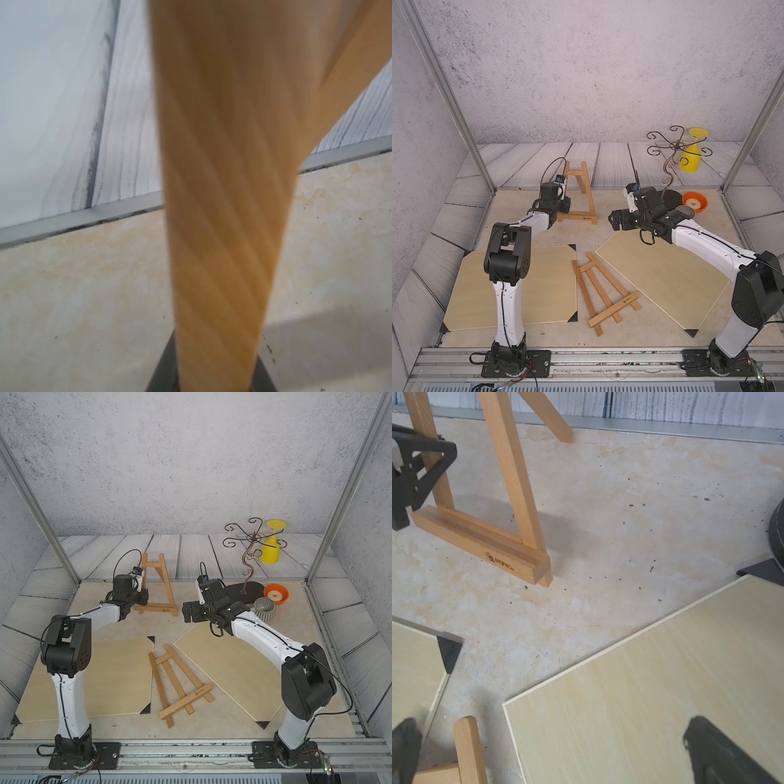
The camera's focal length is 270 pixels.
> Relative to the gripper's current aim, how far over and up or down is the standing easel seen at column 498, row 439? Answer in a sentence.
To point right at the standing easel seen at column 498, row 439, I need to shift 1.9 in to the left and 3.1 in up.
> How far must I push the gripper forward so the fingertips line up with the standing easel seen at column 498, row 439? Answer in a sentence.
The axial distance from the jaws to the standing easel seen at column 498, row 439 is 6.7 in.
